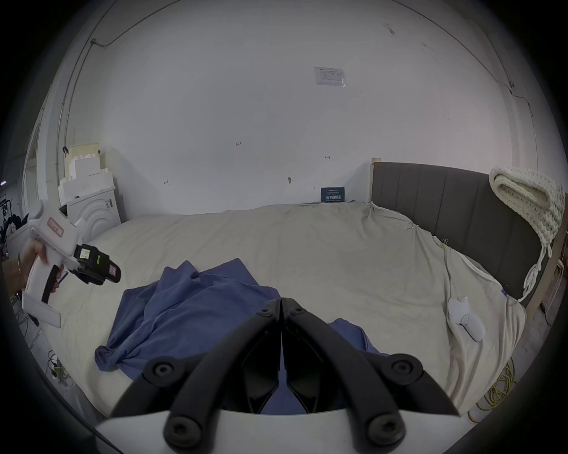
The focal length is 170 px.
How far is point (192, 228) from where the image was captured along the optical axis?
2.667 ft

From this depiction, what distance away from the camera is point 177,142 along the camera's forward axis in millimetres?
1006

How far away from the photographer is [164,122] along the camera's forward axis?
93.3cm

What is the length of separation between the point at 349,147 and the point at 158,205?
1.589m

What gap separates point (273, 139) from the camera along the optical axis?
3.403 ft

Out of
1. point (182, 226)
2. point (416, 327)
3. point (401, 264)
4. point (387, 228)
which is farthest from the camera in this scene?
point (182, 226)

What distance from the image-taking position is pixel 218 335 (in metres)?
0.254

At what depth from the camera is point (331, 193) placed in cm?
117.2

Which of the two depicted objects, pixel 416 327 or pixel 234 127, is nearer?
pixel 416 327

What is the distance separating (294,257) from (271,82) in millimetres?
1168

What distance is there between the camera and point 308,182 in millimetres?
1145

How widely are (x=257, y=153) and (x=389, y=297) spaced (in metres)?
1.090

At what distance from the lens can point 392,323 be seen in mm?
253

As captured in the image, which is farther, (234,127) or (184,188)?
(184,188)

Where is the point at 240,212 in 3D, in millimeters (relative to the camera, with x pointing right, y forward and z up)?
(-273, 1031, 94)

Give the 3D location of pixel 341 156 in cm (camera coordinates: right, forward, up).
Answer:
(40.4, 108.0, 50.2)

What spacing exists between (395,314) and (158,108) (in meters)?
1.810

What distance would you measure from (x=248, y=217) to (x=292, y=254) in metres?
0.478

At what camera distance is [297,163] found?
1099 millimetres

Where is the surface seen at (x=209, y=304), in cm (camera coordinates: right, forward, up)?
(-16.7, 32.4, -17.2)

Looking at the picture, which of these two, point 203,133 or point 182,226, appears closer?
point 182,226

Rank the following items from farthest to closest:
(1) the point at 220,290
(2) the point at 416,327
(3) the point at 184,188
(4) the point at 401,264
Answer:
(3) the point at 184,188
(4) the point at 401,264
(1) the point at 220,290
(2) the point at 416,327

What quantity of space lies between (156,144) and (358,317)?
1.613 metres
